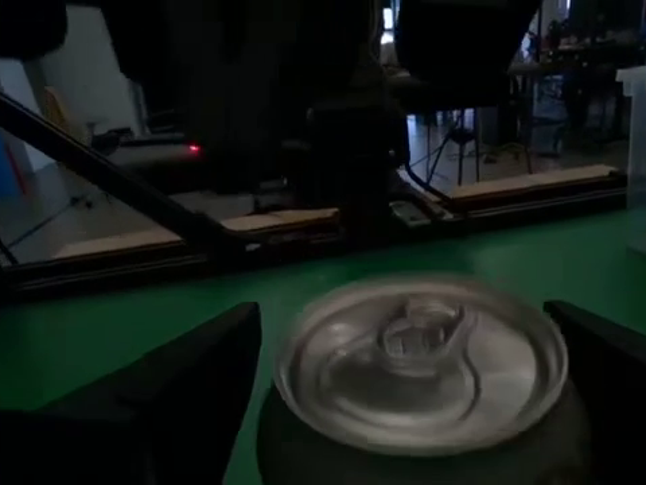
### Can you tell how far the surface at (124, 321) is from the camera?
36.6 cm

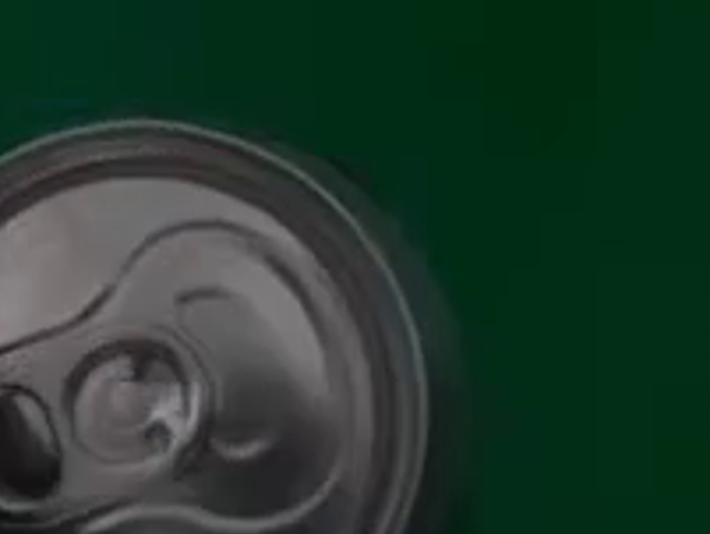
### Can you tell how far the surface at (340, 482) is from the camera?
11.1 cm

